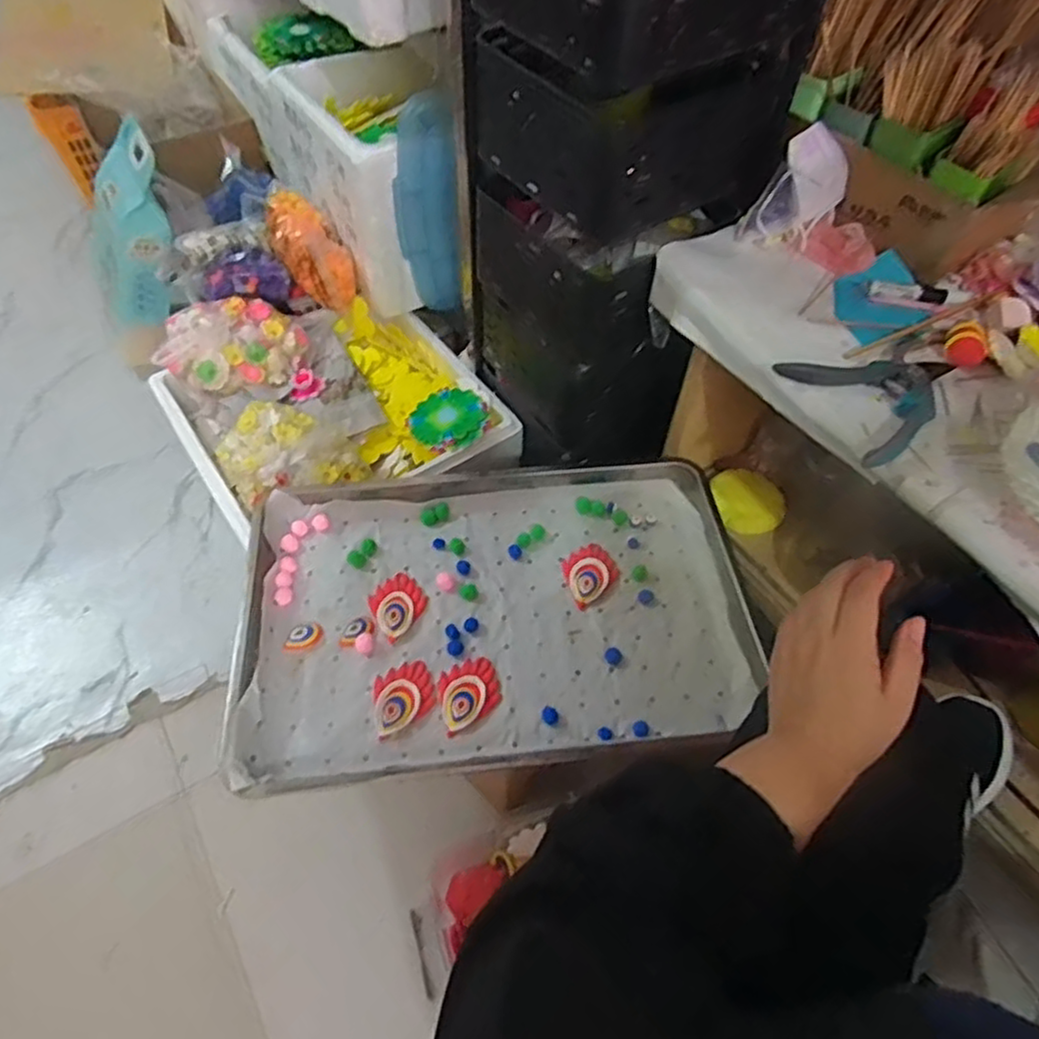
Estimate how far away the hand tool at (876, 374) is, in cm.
69.4
